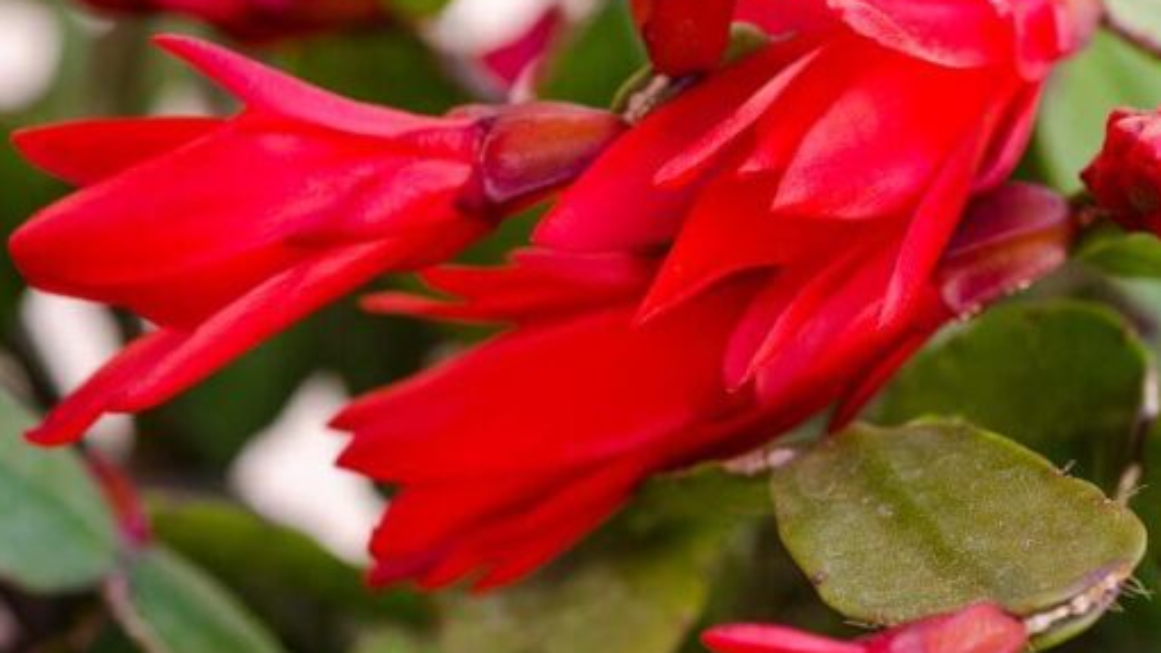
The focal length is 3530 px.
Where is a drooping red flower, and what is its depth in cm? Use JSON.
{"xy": [269, 215], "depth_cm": 30.2}
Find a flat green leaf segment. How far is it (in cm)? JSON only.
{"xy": [950, 524], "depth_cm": 30.7}
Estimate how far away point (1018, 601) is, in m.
0.29
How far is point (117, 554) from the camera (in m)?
0.38
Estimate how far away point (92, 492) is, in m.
0.39
